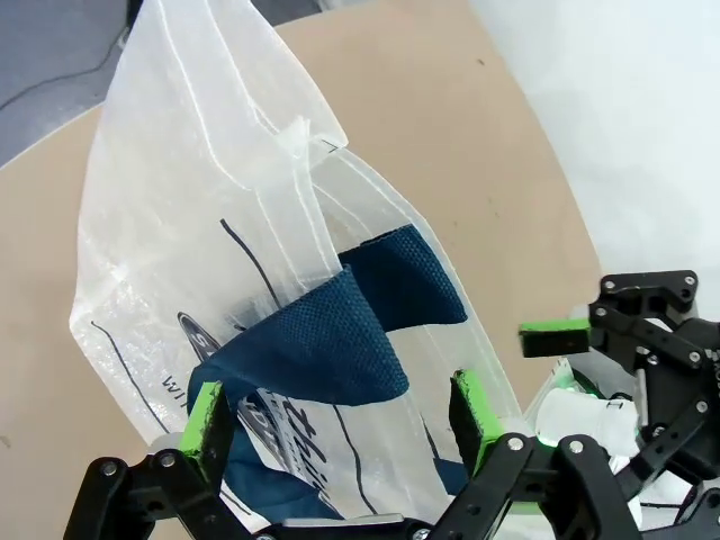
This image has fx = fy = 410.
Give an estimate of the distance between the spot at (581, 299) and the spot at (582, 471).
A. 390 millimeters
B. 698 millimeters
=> B.
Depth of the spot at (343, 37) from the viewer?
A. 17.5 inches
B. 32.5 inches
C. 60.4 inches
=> A.
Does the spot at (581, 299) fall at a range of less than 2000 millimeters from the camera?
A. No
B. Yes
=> B.
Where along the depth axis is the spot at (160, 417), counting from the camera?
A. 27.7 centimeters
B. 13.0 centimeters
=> A.
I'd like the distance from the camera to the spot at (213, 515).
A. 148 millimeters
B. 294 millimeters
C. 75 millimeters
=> C.
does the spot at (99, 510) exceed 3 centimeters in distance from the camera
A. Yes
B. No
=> A.
